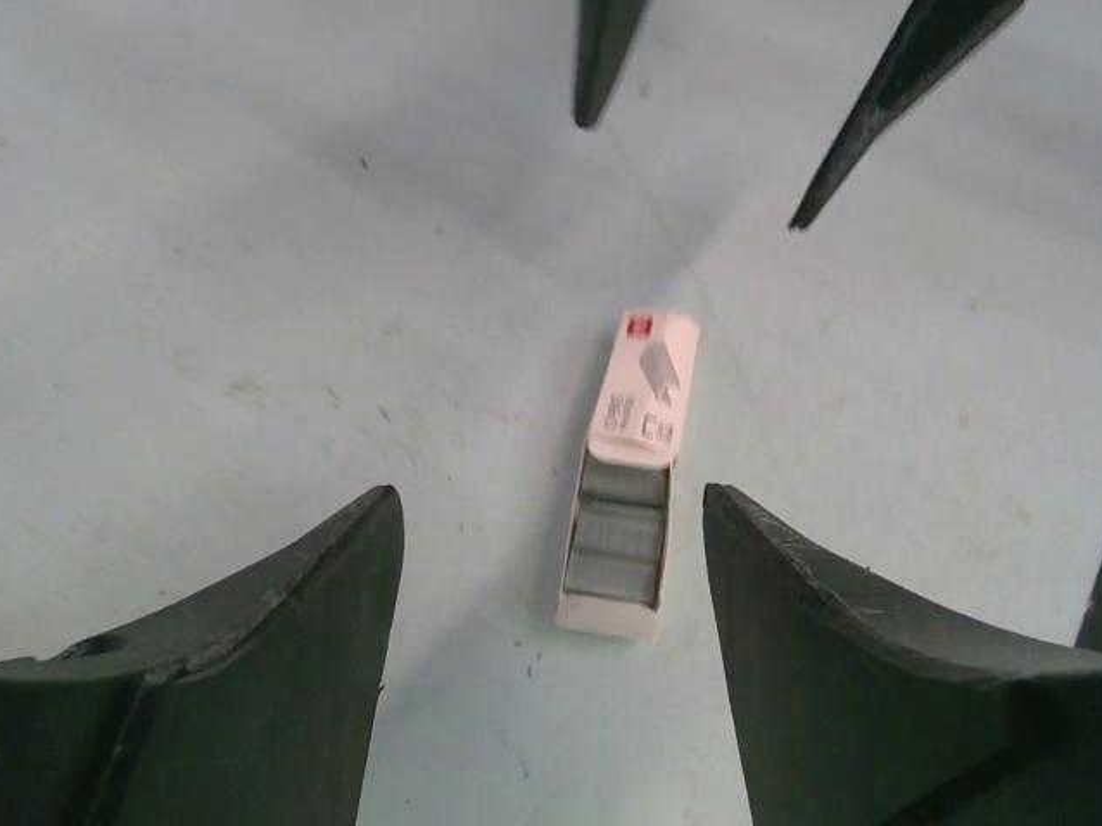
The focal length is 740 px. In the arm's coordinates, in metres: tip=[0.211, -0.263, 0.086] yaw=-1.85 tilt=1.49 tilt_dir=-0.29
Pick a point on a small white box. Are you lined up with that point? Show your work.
Small white box: at (608, 600)
Going straight down, the gripper lands at: (546, 634)
Gap right in the picture ≈ 0.018 m
Gap up in the picture ≈ 0.009 m
Picture right, in the arm's axes = (cos(yaw), sin(yaw)) = (cos(-1.85), sin(-1.85)) = (-0.276, -0.961)
Picture up, in the arm's axes = (-sin(yaw), cos(yaw)) = (0.961, -0.276)
Move = gap right · picture right + gap up · picture up = 0.018 · (-0.276, -0.961) + 0.009 · (0.961, -0.276) = (0.004, -0.020) m
Target = tip + move = (0.211, -0.263) + (0.004, -0.020) = (0.215, -0.283) m
Distance to move = √(0.004² + (-0.020)²) = 0.02040 m
Lined up (within 0.02 m)? 0.02040 ≥ 0.02, so no
